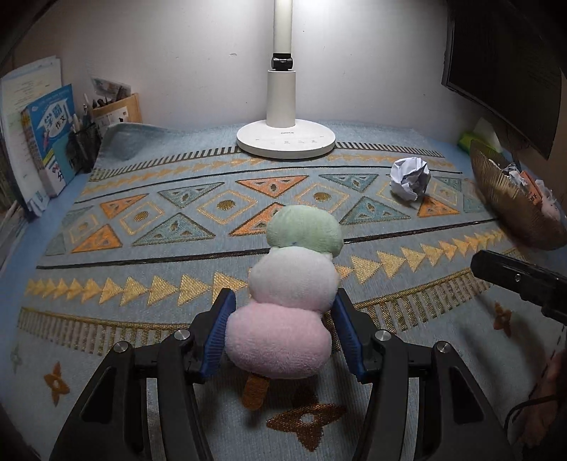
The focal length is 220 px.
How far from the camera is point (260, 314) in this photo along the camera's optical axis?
95 millimetres

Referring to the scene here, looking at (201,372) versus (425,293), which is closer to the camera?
(201,372)

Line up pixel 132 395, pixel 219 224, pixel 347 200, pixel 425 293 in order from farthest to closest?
pixel 347 200 → pixel 219 224 → pixel 425 293 → pixel 132 395

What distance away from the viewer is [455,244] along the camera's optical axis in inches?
6.97

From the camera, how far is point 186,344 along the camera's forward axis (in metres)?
0.07

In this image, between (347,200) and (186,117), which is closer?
(347,200)

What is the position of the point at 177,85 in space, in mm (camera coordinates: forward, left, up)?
(299, 194, 282)

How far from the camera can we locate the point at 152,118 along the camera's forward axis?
32.9 centimetres

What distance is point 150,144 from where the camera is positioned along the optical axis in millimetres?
322

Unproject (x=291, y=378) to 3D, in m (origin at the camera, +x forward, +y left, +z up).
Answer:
(0.083, -0.005, -0.064)

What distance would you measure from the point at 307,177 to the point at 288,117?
0.474ft

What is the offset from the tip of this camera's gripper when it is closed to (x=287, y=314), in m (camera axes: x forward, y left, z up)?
(-0.035, -0.003, -0.001)

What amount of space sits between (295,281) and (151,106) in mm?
431

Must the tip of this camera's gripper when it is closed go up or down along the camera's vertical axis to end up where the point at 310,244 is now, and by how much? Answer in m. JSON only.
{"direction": "up", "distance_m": 0.030}

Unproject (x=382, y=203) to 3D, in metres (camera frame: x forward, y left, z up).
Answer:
(0.218, -0.111, 0.036)

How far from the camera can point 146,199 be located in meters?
0.22

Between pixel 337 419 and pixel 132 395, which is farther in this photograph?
pixel 337 419

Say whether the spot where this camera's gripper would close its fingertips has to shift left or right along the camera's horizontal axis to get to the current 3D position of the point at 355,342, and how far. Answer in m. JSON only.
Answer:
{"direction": "right", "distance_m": 0.029}

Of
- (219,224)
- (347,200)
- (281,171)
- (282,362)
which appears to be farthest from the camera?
(281,171)

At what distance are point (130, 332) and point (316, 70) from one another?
46.6 centimetres

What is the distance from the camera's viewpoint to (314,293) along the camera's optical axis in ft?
0.34

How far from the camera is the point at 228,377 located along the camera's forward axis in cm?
10.5

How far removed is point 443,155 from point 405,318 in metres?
0.42

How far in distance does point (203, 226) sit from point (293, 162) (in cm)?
14.9

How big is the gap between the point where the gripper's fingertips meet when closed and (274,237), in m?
0.04

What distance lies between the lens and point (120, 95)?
0.23 meters

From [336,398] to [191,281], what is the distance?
0.415 ft
